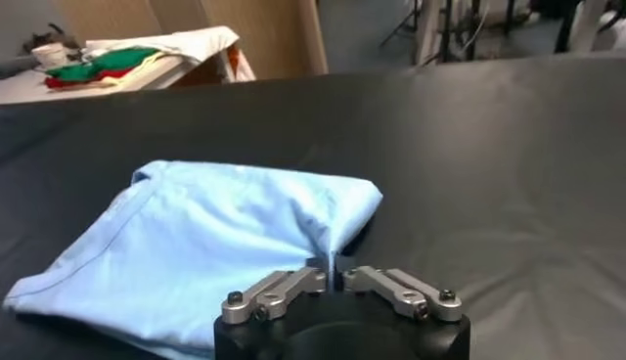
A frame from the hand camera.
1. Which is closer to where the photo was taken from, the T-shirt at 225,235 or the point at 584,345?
the point at 584,345
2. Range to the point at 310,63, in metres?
It's roughly 1.962 m from the lens.
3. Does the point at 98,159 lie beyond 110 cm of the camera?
no
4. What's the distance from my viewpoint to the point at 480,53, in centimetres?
Close to 254.3 cm.
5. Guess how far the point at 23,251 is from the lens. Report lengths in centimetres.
Around 34.4 cm.
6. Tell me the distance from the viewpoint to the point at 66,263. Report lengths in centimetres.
Close to 27.3 cm.
